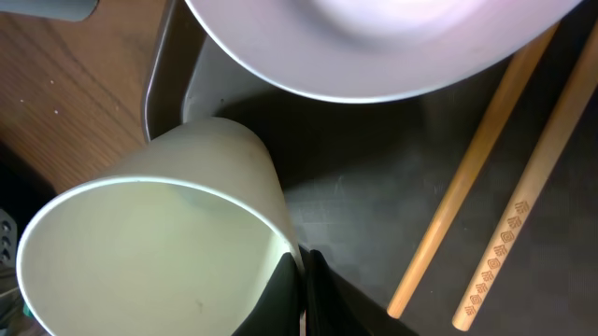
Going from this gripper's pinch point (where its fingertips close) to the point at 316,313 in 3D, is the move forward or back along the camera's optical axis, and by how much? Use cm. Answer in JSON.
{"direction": "back", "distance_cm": 3.4}

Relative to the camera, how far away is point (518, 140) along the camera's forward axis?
113mm

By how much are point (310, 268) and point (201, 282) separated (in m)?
0.07

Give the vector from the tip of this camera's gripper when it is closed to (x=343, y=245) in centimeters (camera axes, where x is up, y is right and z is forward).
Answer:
(-0.7, 2.5, 6.5)

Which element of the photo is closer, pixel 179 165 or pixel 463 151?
pixel 179 165

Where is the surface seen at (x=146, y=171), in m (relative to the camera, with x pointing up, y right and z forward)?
(-0.001, -0.038, 0.077)

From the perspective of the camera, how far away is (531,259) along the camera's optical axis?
0.13 m

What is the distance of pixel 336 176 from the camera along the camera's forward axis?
147mm

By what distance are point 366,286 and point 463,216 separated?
0.06m

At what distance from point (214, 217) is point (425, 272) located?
4.14 inches

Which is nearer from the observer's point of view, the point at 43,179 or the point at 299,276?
the point at 299,276

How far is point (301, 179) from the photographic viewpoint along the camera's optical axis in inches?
6.07

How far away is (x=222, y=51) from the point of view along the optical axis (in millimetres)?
145

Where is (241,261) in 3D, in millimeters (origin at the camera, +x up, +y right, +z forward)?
(-43, -25, 137)

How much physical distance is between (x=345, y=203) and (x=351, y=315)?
0.09m

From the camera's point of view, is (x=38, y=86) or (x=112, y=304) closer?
(x=112, y=304)

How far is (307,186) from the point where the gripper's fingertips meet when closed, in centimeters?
6.5

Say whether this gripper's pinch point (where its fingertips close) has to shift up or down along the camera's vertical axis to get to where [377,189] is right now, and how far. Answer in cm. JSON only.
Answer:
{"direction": "up", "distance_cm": 2.4}

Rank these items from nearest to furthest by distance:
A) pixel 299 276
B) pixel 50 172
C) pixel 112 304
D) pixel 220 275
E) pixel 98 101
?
pixel 299 276, pixel 112 304, pixel 220 275, pixel 98 101, pixel 50 172

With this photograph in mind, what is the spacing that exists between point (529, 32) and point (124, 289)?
150mm

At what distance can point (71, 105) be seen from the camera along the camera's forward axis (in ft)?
0.66

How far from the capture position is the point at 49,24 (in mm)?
183

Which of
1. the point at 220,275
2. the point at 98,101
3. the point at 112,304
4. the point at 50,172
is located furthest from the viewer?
the point at 50,172

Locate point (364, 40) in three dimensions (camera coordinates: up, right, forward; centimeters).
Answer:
(5.1, 2.8, 12.1)

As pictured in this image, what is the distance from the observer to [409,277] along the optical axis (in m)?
0.15

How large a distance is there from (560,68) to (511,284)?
9.2 centimetres

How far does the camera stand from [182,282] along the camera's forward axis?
0.13m
